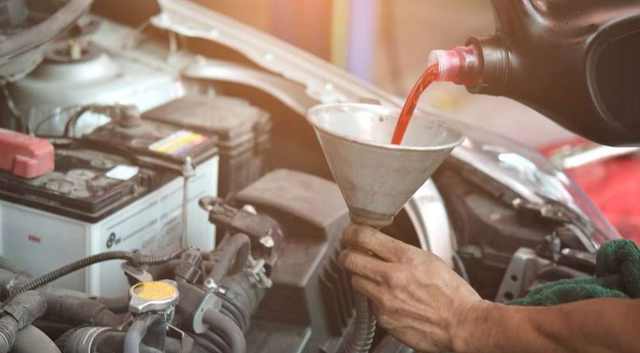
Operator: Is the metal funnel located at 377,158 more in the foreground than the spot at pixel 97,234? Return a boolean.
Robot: True
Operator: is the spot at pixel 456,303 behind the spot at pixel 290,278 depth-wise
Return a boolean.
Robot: False
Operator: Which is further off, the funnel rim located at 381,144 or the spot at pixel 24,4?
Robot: The spot at pixel 24,4.
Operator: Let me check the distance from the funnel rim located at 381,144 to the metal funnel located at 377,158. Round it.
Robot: 0.02 metres.
